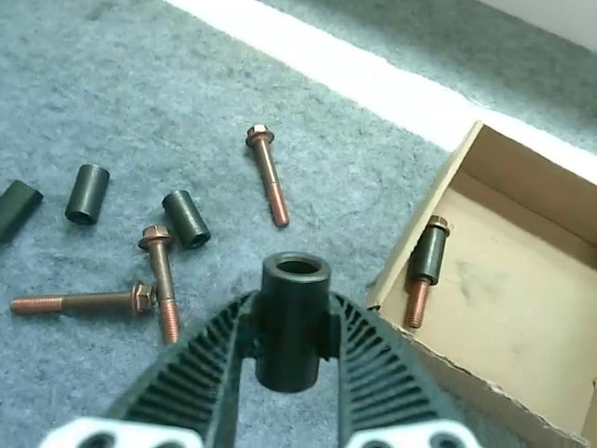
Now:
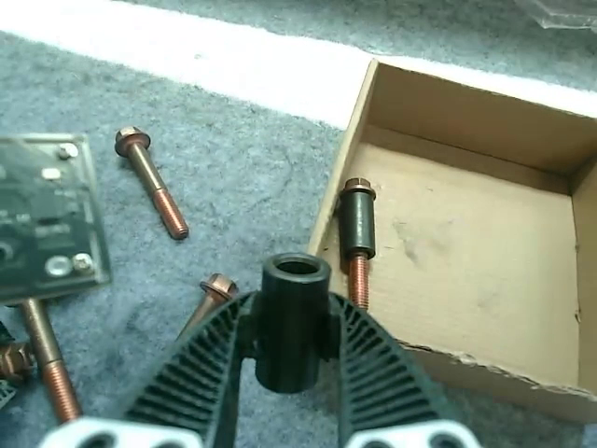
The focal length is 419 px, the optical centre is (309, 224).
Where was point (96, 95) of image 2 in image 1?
[236, 88]
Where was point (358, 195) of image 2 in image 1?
[435, 231]
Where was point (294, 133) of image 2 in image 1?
[390, 160]
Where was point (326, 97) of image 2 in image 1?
[424, 135]
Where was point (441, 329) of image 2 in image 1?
[476, 360]
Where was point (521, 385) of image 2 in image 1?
[536, 423]
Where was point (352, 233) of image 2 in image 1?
[422, 261]
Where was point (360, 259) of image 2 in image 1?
[424, 284]
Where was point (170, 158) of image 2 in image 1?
[285, 157]
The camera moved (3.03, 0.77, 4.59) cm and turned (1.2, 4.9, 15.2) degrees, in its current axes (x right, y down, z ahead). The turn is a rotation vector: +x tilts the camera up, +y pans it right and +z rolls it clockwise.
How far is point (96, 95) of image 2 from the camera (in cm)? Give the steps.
Same point in image 1: (236, 88)
Lens distortion: small
Without the rotation = (236, 88) rotated by (-1.2, -4.9, -15.2) degrees = (167, 124)
Shift in x = 167 - 96 = 71 px
Pixels from centre = 167 - 309 = -142 px
Depth = (focal length * move right - pixels from centre * move ahead) / shift = (419 * 3.03 - (-142) * 4.59) / 71 = (1269.57 - (-651.78)) / 71 = 1921.35 / 71 = 27.1 cm
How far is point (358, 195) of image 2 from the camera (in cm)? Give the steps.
Same point in image 1: (435, 231)
Lens distortion: small
Without the rotation = (435, 231) rotated by (-1.2, -4.9, -15.2) degrees = (396, 212)
Shift in x = 396 - 358 = 38 px
Pixels from centre = 396 - 309 = 87 px
Depth = (focal length * move right - pixels from centre * move ahead) / shift = (419 * 3.03 - 87 * 4.59) / 38 = (1269.57 - 399.33) / 38 = 870.24 / 38 = 22.9 cm
